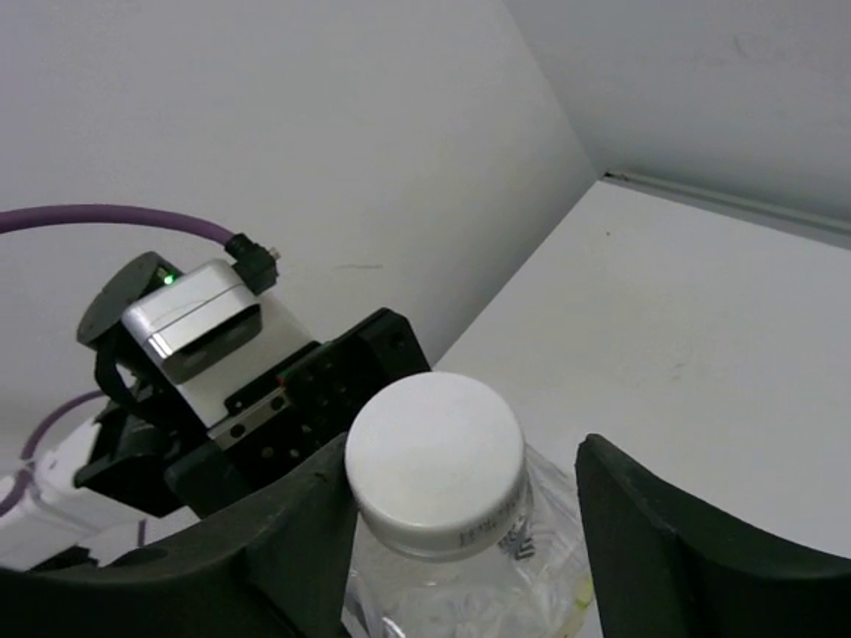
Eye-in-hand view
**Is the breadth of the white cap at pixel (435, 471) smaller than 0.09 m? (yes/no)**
yes

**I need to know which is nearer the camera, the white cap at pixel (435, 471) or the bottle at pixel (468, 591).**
the white cap

